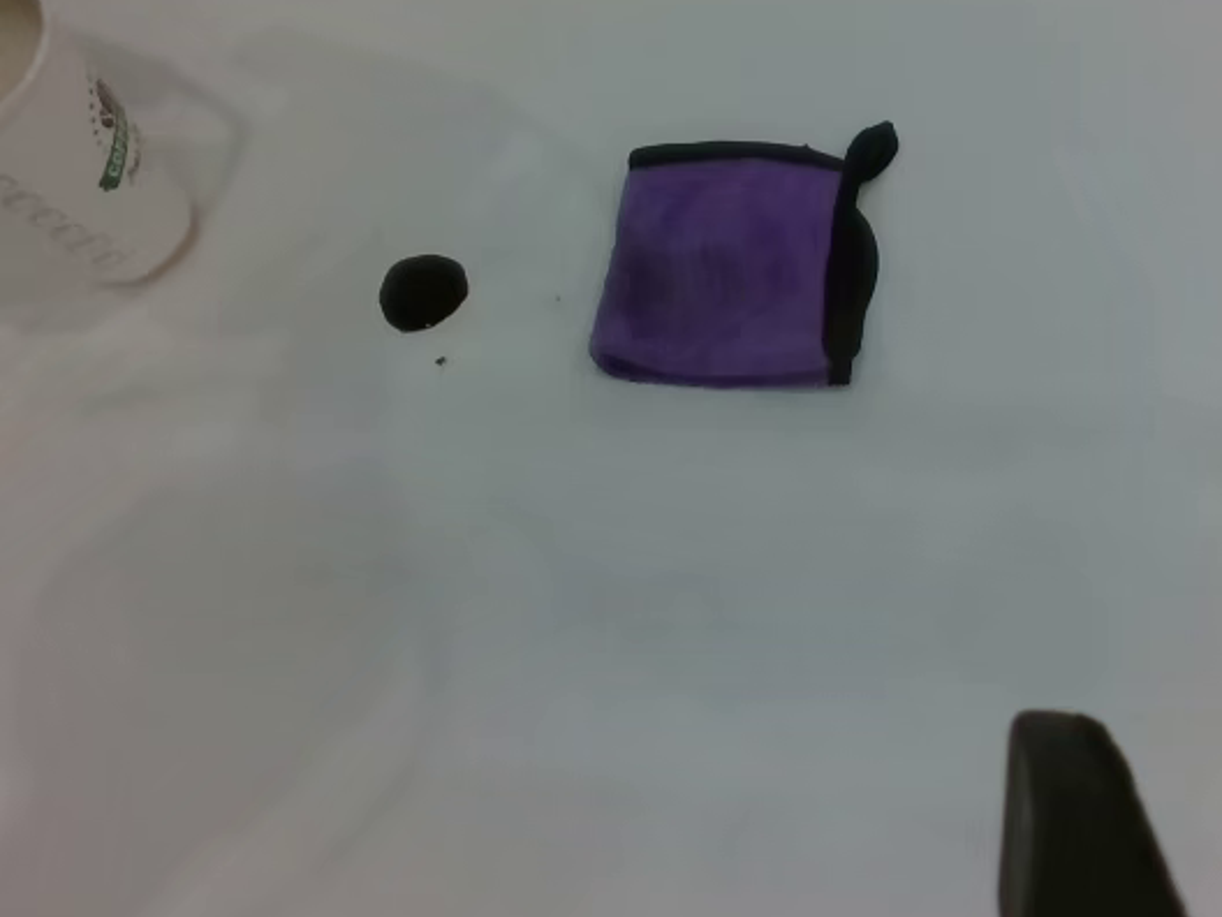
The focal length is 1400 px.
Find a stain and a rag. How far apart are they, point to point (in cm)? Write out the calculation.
Stain: pixel (424, 292), depth ≈ 61.1 cm
Rag: pixel (720, 272), depth ≈ 59.6 cm
Offset in the image plane ≈ 12.9 cm
Depth offset = 61.1 - 59.6 = 1.5 cm
Distance = √(offset in the image plane² + depth offset²) = √(12.9² + 1.5²) = 13.0 cm
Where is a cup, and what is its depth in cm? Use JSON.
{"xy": [82, 160], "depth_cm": 56.1}
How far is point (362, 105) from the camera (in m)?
0.674
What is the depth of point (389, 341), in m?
0.599
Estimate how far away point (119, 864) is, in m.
0.486
